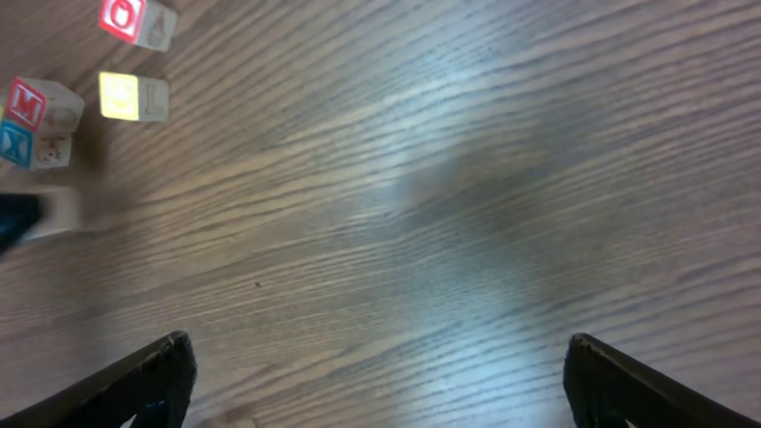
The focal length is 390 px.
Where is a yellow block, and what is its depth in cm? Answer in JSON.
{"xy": [120, 93], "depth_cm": 26.1}
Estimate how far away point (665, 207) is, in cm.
23.1
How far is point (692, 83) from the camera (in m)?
0.215
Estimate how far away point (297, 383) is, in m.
0.318
